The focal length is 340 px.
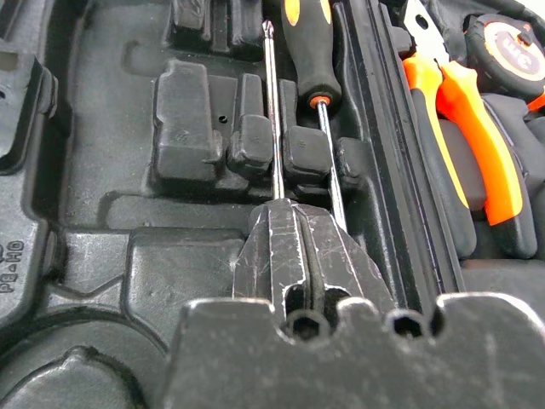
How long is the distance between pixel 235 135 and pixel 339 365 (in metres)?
0.10

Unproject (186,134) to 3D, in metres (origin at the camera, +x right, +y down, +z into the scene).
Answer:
(-0.029, -0.024, 0.118)

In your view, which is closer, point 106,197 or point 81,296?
point 81,296

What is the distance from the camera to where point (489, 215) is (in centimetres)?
15.3

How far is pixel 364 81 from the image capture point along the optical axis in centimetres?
15.0

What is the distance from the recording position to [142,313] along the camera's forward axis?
9.3 cm

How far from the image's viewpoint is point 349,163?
134 mm

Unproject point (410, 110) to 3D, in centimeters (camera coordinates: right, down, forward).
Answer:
(6.1, -4.1, 14.6)

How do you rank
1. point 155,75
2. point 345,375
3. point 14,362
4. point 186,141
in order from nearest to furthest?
point 345,375
point 14,362
point 186,141
point 155,75

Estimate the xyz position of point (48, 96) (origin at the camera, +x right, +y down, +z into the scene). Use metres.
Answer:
(-0.073, -0.035, 0.110)

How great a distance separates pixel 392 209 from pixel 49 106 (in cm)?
12.4

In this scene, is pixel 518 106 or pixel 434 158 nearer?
pixel 434 158

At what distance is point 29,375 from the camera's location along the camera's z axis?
85 mm

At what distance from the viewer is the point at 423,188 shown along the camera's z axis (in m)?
0.13

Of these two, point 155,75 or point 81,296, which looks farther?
point 155,75

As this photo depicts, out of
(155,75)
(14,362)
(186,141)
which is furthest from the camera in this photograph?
(155,75)

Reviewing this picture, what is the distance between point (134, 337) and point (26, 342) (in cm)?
2.7

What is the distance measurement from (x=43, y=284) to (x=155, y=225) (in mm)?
38

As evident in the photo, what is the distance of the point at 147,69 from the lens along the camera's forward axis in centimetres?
14.6

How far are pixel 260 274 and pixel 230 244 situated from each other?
0.04m

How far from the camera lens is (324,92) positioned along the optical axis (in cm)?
14.7

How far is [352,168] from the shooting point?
133 millimetres
